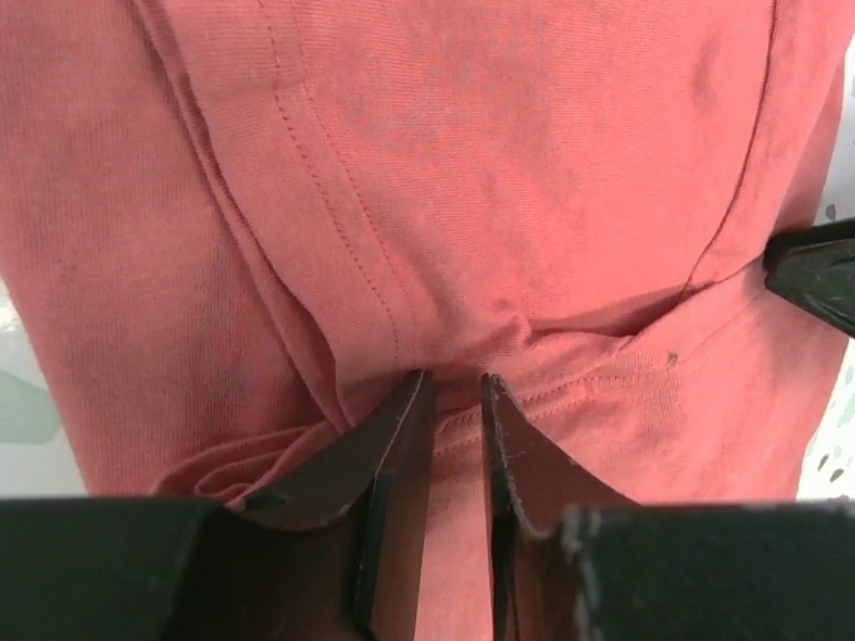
The distance separating the cloth near x=317, y=163 from the fingertips is 65mm.
